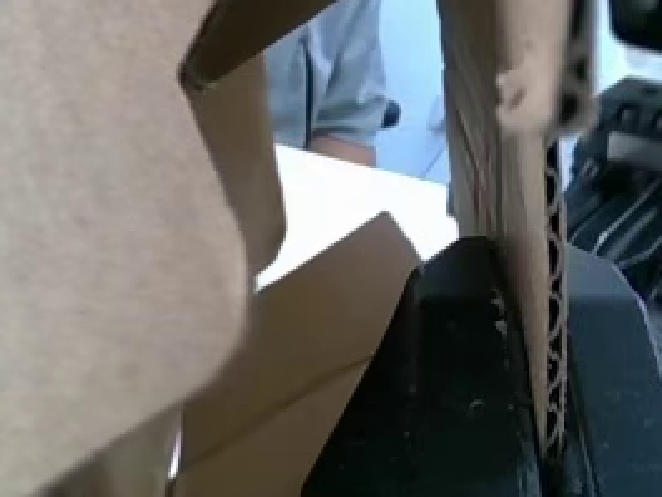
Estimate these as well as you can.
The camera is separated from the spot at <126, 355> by 0.064 meters.
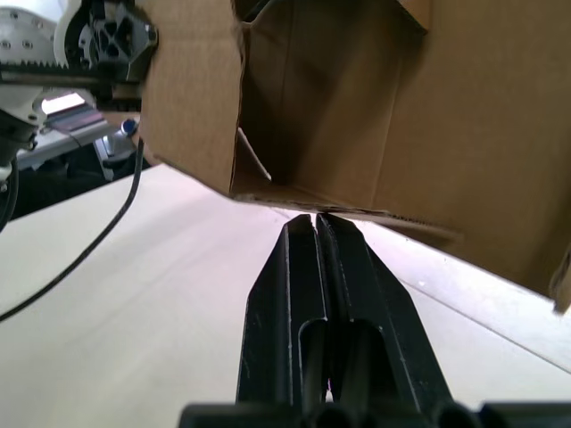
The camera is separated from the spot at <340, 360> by 0.063 meters.
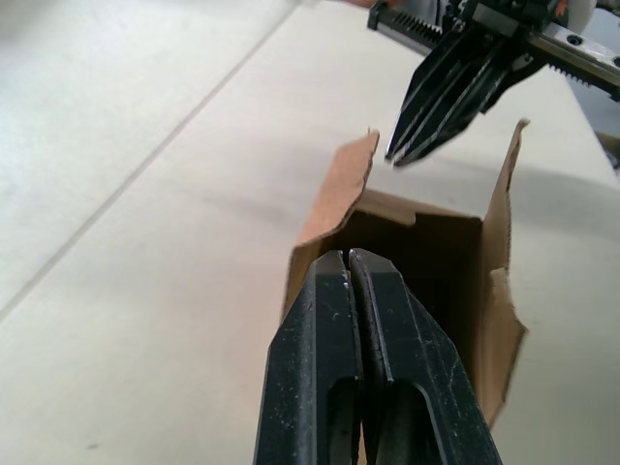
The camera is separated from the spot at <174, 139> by 0.281 meters.
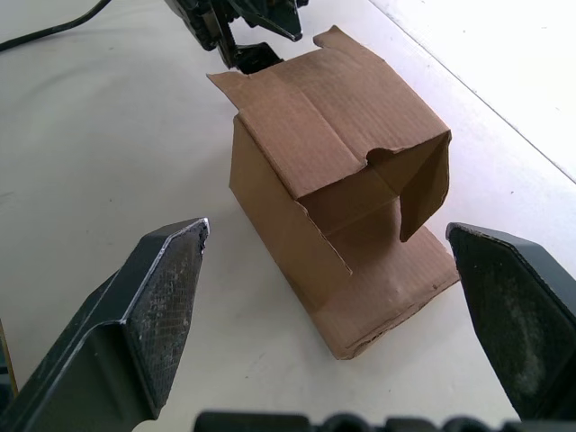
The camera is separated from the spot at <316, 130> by 0.183 meters.
